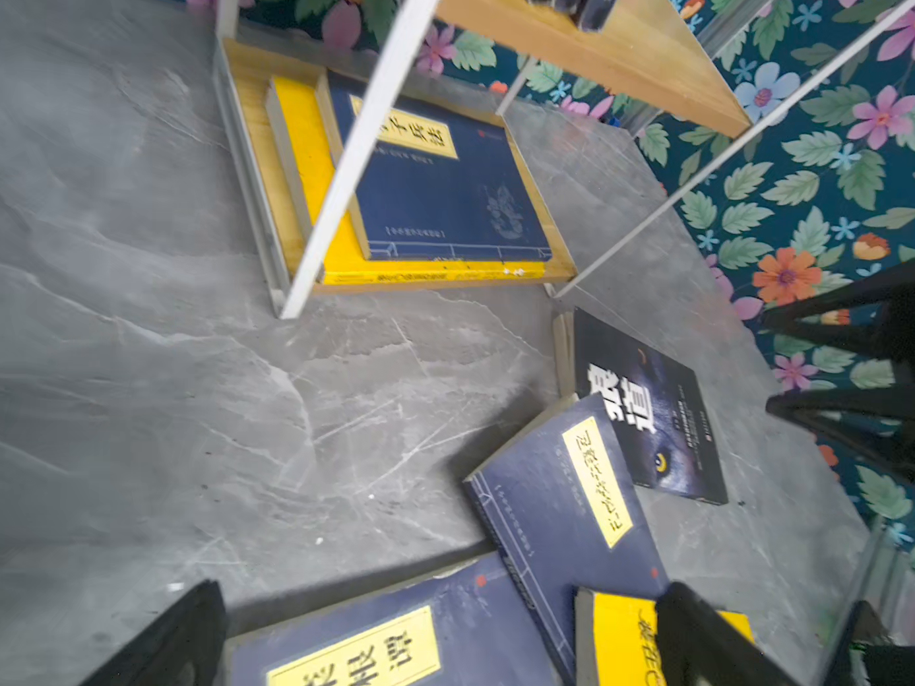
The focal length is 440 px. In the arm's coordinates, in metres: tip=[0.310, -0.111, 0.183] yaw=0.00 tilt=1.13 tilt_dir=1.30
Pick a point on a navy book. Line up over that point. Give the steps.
Navy book: at (555, 493)
Going straight down, the gripper lands at: (287, 641)
Gap right in the picture ≈ 0.171 m
Gap up in the picture ≈ 0.089 m
Picture right, in the arm's axes = (cos(yaw), sin(yaw)) = (cos(0.00), sin(0.00)) = (1.000, 0.000)
Picture up, in the arm's axes = (-sin(yaw), cos(yaw)) = (0.000, 1.000)
Move = gap right × picture right + gap up × picture up = 0.171 × (1.000, 0.000) + 0.089 × (0.000, 1.000) = (0.171, 0.089) m
New position = tip + move = (0.310, -0.111) + (0.171, 0.089) = (0.481, -0.022) m
Distance to move = √(0.171² + 0.089²) = 0.193 m
Lined up already (within 0.02 m)? 0.193 ≥ 0.02, so no
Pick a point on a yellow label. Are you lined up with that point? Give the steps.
Yellow label: at (326, 685)
Going straight down, the gripper lands at: (287, 641)
Gap right in the picture ≈ 0.021 m
Gap up in the picture ≈ -0.016 m
Picture right, in the arm's axes = (cos(yaw), sin(yaw)) = (cos(0.00), sin(0.00)) = (1.000, 0.000)
Picture up, in the arm's axes = (-sin(yaw), cos(yaw)) = (0.000, 1.000)
Move = gap right × picture right + gap up × picture up = 0.021 × (1.000, 0.000) + (-0.016) × (0.000, 1.000) = (0.021, -0.016) m
New position = tip + move = (0.310, -0.111) + (0.021, -0.016) = (0.331, -0.127) m
Distance to move = √(0.021² + (-0.016)²) = 0.026 m
Lined up (within 0.02 m)? 0.026 ≥ 0.02, so no
